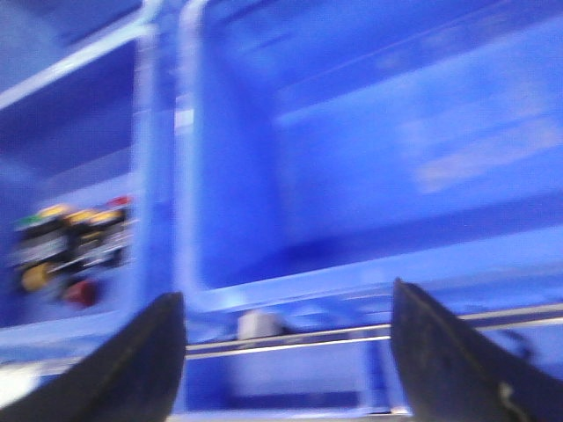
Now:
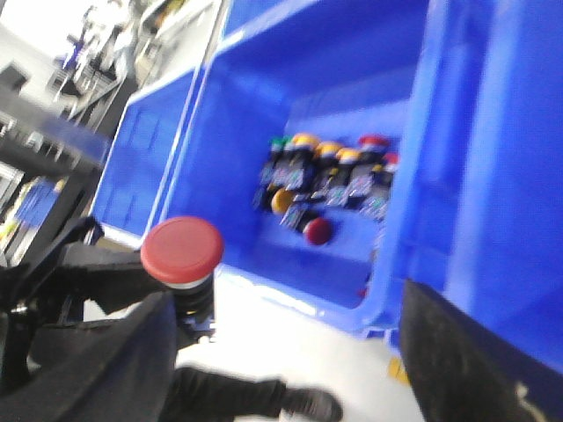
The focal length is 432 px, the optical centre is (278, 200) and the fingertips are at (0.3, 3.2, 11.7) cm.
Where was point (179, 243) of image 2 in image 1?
out of view
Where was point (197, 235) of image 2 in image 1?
out of view
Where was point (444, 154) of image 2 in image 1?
[166, 183]
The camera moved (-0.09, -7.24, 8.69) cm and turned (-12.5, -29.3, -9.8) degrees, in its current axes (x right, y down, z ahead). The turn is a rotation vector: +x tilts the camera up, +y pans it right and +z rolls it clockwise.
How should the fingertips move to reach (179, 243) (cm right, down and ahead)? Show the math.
Same point in image 1: out of view, so can't triangulate
Depth by eye ~ 21.2 cm
Right of the camera = (x - centre x) * depth / focal length = (179 - 278) * 21.2 / 432 = -4.9 cm
Down from the camera = (y - centre y) * depth / focal length = (243 - 200) * 21.2 / 432 = 2.1 cm
Offset = (right, down, depth) - fingertips = (-4.9, 2.1, 21.2) - (0.3, 3.2, 11.7) = (-5.2, -1.1, 9.5) cm
Between the fingers? no
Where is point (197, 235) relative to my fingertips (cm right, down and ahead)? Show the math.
Same point in image 1: out of view, so can't triangulate
Depth by eye ~ 21.6 cm
Right of the camera = (x - centre x) * depth / focal length = (197 - 278) * 21.6 / 432 = -4.1 cm
Down from the camera = (y - centre y) * depth / focal length = (235 - 200) * 21.6 / 432 = 1.8 cm
Offset = (right, down, depth) - fingertips = (-4.1, 1.8, 21.6) - (0.3, 3.2, 11.7) = (-4.4, -1.4, 9.9) cm
Between the fingers? no
